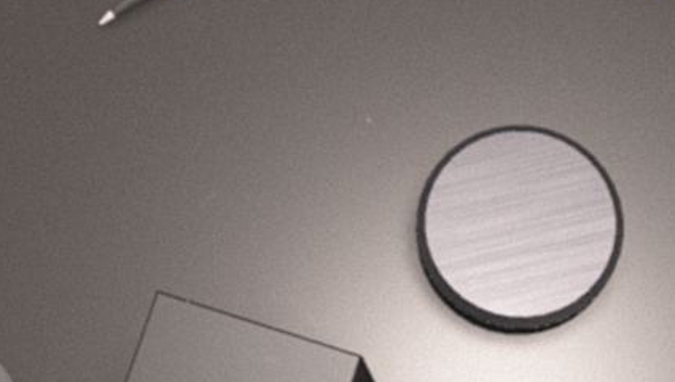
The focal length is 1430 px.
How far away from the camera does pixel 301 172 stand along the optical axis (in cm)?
63.2

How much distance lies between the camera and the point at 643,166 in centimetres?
62.2

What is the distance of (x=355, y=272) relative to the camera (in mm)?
620

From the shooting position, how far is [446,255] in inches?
22.99

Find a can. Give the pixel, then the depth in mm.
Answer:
(519,229), 584 mm

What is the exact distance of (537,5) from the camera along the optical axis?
0.64 meters

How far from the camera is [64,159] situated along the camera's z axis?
64.0 centimetres

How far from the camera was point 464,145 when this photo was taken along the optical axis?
595mm

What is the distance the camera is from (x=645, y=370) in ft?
1.98
